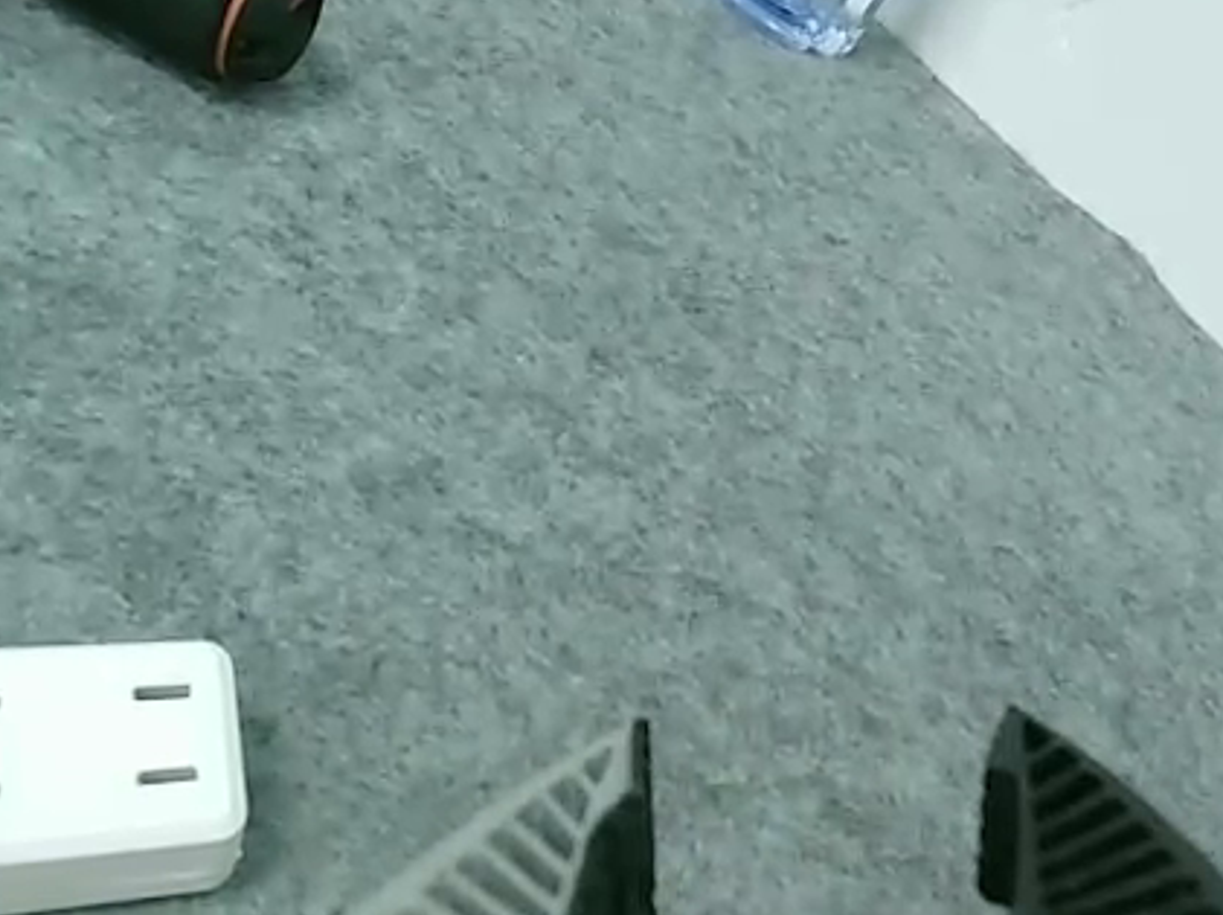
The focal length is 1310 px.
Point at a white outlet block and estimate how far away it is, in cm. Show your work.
Position in the image: (42, 768)
Opposite edges: (42, 645), (59, 906)
Apparent span = √((59 − 42)² + (906 − 645)²) = 262 px
Physical span ≈ 3.3 cm
Distance = focal length × physical span / apparent span = 1310 × 3.3 / 262 = 16.5 cm
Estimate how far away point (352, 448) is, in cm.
24.0
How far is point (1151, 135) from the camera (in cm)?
43.7
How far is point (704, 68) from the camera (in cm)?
38.4
